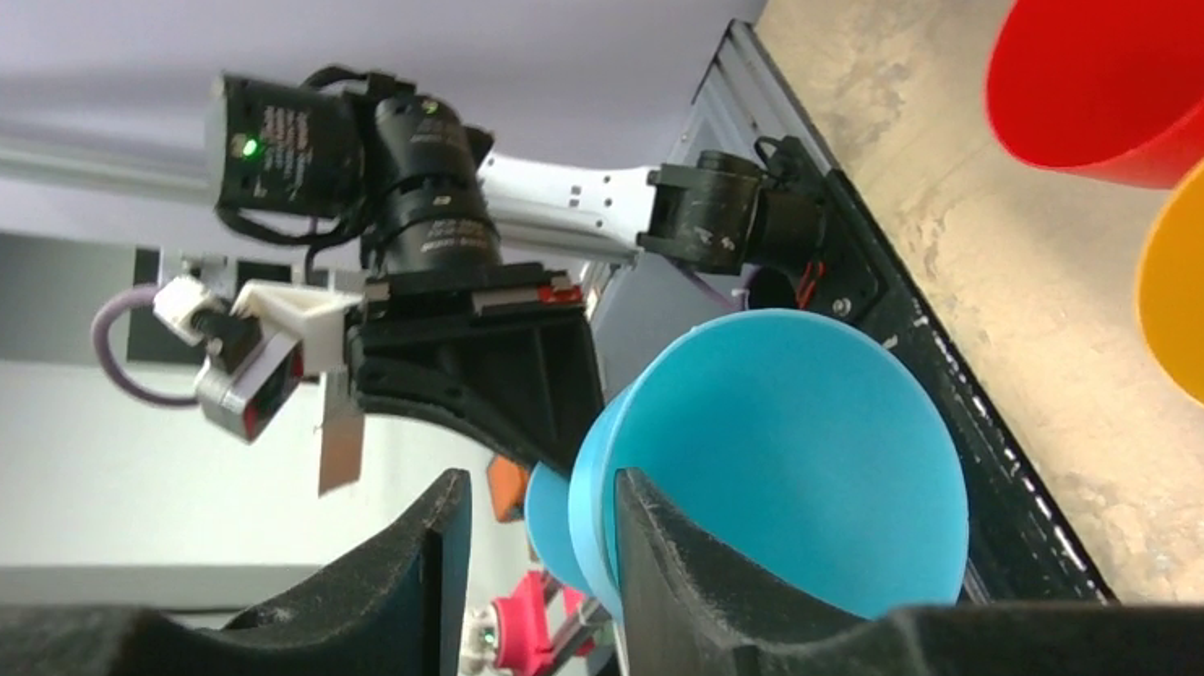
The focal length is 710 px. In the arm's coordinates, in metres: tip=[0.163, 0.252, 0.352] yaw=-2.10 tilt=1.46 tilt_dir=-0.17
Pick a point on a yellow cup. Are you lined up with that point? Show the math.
Yellow cup: at (1180, 290)
Where the gripper would land, going straight down: (857, 490)
Error right in the image: about 0.021 m
Error up in the image: about 0.060 m
Image right, in the arm's axes = (cos(yaw), sin(yaw)) = (cos(-2.10), sin(-2.10)) = (-0.505, -0.863)
Image up, in the arm's axes = (-sin(yaw), cos(yaw)) = (0.863, -0.505)
Move = error right * image right + error up * image up = 0.021 * (-0.505, -0.863) + 0.060 * (0.863, -0.505) = (0.041, -0.048) m
Target = tip + move = (0.163, 0.252) + (0.041, -0.048) = (0.204, 0.204) m
Distance to move = sqrt(0.041^2 + (-0.048)^2) = 0.063 m
Lined up (within 0.02 m)? 0.063 >= 0.02, so no
